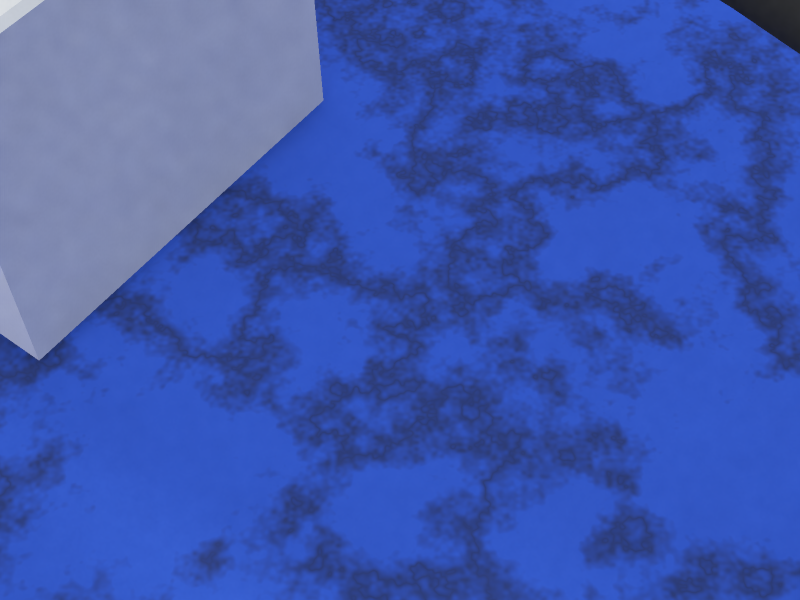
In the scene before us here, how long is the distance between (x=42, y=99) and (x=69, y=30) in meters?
0.02

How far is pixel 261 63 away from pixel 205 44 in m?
0.03

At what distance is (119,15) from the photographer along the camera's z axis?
1.069ft

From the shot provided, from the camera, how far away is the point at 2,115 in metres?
0.31

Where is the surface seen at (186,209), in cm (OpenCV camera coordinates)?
(-6.1, -2.6, 39.1)

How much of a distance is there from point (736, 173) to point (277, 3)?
0.14 meters

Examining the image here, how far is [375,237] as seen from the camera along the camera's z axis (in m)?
0.39

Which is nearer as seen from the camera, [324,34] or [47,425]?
[47,425]

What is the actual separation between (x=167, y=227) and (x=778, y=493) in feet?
0.59

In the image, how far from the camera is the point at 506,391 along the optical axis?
14.19 inches

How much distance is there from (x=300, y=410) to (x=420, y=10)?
0.16 m

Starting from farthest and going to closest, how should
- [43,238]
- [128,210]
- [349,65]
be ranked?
[349,65] → [128,210] → [43,238]

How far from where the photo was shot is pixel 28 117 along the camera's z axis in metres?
0.32

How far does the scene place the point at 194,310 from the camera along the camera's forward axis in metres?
0.38

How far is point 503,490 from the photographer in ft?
1.12

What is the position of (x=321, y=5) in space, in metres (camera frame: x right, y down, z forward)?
(-0.026, -0.098, 0.454)

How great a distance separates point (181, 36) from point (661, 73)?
0.16 m

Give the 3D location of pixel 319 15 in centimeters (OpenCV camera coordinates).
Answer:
(-2.7, -9.4, 45.1)

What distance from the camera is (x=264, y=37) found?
0.38m

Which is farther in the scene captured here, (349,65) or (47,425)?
(349,65)

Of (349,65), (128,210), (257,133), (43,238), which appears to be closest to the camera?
(43,238)

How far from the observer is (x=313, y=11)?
39.5 centimetres
